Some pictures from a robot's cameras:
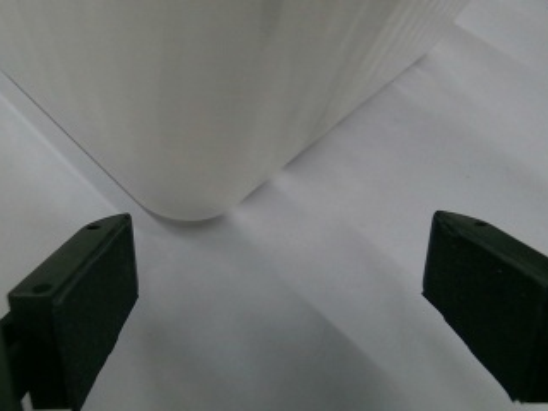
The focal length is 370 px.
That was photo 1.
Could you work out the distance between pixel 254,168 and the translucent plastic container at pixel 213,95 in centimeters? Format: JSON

{"estimate_cm": 4}

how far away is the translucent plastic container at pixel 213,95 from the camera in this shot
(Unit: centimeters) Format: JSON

{"estimate_cm": 8}

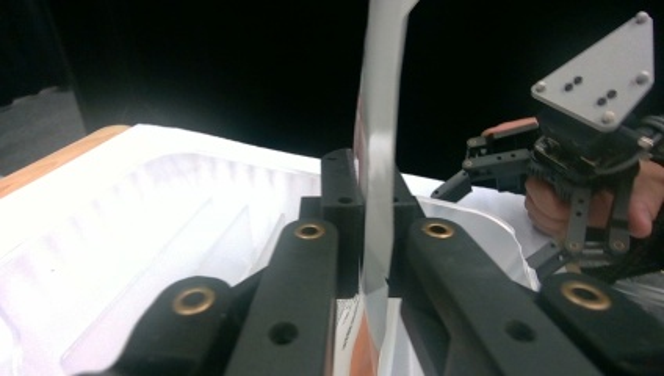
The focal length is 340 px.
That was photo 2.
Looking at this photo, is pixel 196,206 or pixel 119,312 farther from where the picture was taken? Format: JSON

{"estimate": "pixel 196,206"}

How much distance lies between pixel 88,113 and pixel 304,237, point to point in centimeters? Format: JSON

{"estimate_cm": 146}

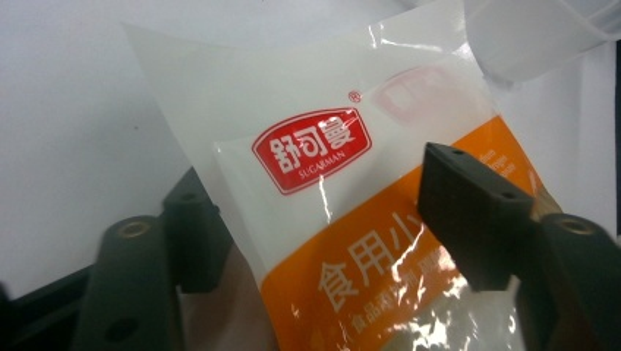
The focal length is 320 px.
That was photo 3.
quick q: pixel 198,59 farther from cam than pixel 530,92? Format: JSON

{"estimate": false}

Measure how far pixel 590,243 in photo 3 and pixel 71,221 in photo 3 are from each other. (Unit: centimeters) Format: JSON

{"estimate_cm": 12}

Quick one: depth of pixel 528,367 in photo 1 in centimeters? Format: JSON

{"estimate_cm": 7}

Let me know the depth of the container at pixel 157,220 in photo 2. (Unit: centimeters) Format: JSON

{"estimate_cm": 23}

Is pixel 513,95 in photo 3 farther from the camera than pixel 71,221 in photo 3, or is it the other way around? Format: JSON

{"estimate": "pixel 513,95 in photo 3"}

